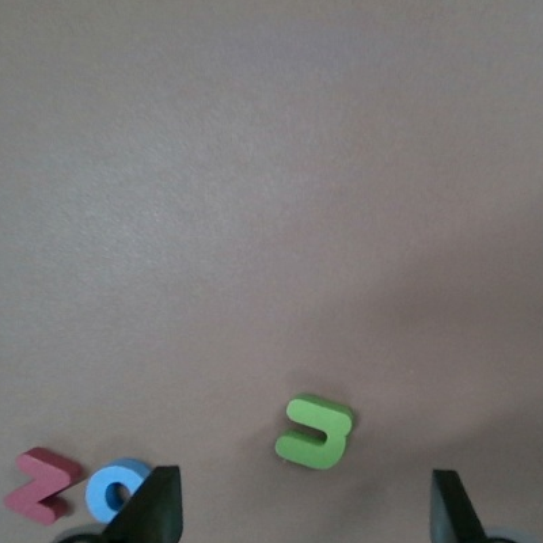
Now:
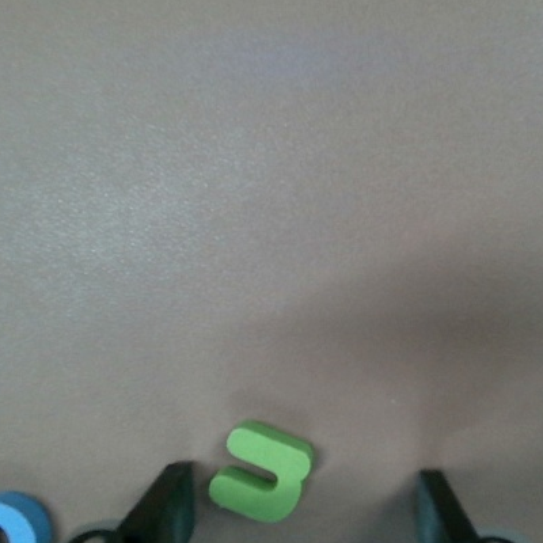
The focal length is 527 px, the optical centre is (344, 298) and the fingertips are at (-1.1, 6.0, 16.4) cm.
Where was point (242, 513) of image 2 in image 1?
[302, 463]
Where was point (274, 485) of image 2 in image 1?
[325, 441]
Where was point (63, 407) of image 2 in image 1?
[159, 393]
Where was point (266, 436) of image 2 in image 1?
[316, 404]
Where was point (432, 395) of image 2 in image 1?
[442, 365]
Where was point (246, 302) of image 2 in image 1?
[292, 302]
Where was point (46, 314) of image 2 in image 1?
[141, 323]
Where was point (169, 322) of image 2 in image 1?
[234, 322]
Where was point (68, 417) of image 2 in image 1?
[164, 400]
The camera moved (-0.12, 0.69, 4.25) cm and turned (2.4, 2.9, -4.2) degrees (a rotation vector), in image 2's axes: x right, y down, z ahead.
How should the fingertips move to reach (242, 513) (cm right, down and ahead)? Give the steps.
In image 1: (302, 463)
Lens distortion: small
Corrected for the turn = (302, 463) rotated by (-2.4, -2.9, 4.2) degrees = (261, 484)
Shift in y = 484 - 513 = -29 px
Pixels from centre = 484 - 298 = 186 px
Depth = (focal length * move down - pixels from centre * move ahead) / shift = (527 * 0.69 - 186 * 4.25) / (-29) = (363.63 - 790.5) / (-29) = -426.87 / (-29) = 14.7 cm
Right of the camera = (x - centre x) * depth / focal length = (242 - 344) * 14.7 / 527 = -2.8 cm
Down from the camera = (y - centre y) * depth / focal length = (513 - 298) * 14.7 / 527 = 6.0 cm
From the fingertips = (right, down, depth) - fingertips = (-2.8, 6.0, 14.7) - (-1.1, 6.0, 16.4) = (-1.7, 0.0, -1.7) cm
If I closed now, would that point be between the fingertips? yes
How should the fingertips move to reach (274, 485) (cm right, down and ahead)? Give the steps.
In image 1: (325, 441)
Lens distortion: small
Corrected for the turn = (325, 441) rotated by (-2.4, -2.9, 4.2) degrees = (286, 463)
Shift in y = 463 - 485 = -22 px
Pixels from centre = 463 - 298 = 165 px
Depth = (focal length * move down - pixels from centre * move ahead) / shift = (527 * 0.69 - 165 * 4.25) / (-22) = (363.63 - 701.25) / (-22) = -337.62 / (-22) = 15.3 cm
Right of the camera = (x - centre x) * depth / focal length = (274 - 344) * 15.3 / 527 = -2.0 cm
Down from the camera = (y - centre y) * depth / focal length = (485 - 298) * 15.3 / 527 = 5.4 cm
From the fingertips = (right, down, depth) - fingertips = (-2.0, 5.4, 15.3) - (-1.1, 6.0, 16.4) = (-0.9, -0.6, -1.1) cm
If I closed now, would that point be between the fingertips? yes
